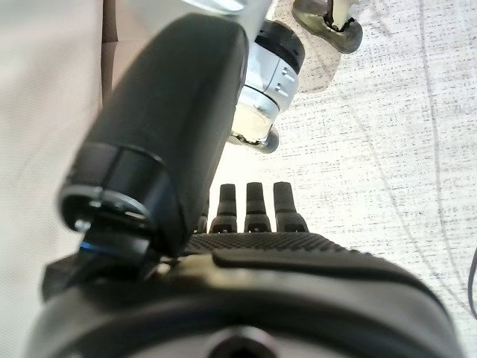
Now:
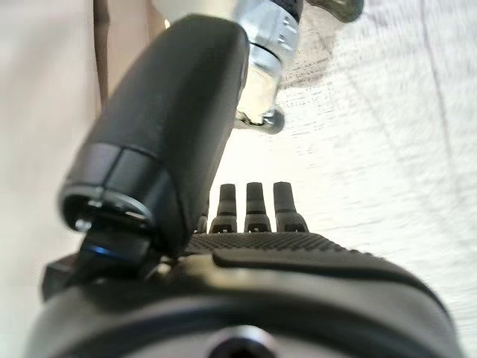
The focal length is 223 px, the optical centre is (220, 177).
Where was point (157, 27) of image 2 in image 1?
hidden
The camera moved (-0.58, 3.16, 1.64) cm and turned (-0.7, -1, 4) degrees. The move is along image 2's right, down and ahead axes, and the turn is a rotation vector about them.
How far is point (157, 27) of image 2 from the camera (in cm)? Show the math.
Match in image 1: hidden, so can't triangulate
Estimated depth ≈ 49.9 cm
